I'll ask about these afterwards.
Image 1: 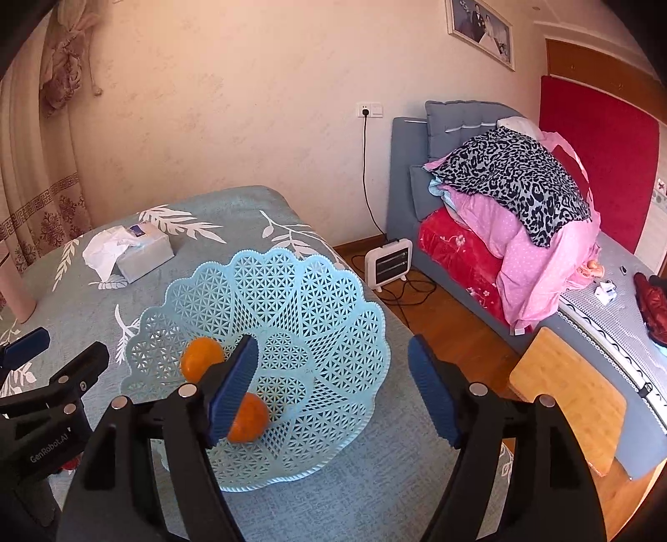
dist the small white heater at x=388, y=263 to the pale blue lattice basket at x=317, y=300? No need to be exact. Roughly 1.16 meters
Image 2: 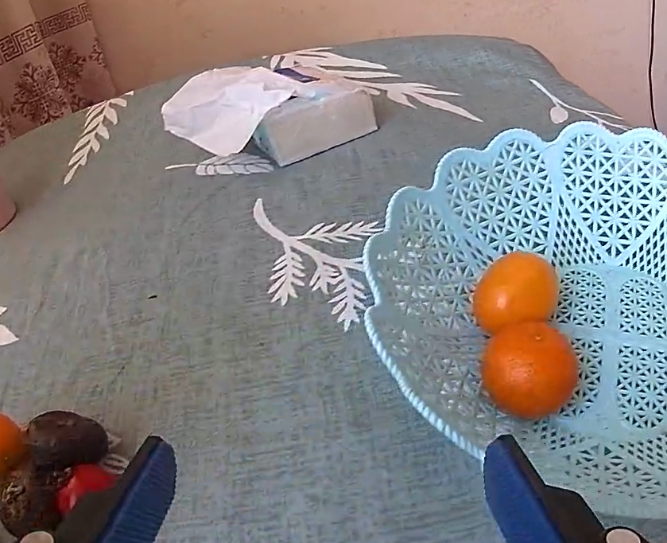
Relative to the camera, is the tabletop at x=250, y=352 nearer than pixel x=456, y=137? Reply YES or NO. YES
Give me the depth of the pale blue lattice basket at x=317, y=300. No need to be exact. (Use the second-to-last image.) Roughly 0.24 meters
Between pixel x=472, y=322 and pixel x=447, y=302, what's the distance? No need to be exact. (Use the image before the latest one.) Roughly 0.18 meters
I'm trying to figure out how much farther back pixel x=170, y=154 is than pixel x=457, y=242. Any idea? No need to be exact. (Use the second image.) Roughly 0.20 meters
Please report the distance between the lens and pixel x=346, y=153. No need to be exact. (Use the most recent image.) Roughly 0.37 meters
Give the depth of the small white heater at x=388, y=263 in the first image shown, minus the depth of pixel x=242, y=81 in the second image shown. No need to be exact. 0.97 meters
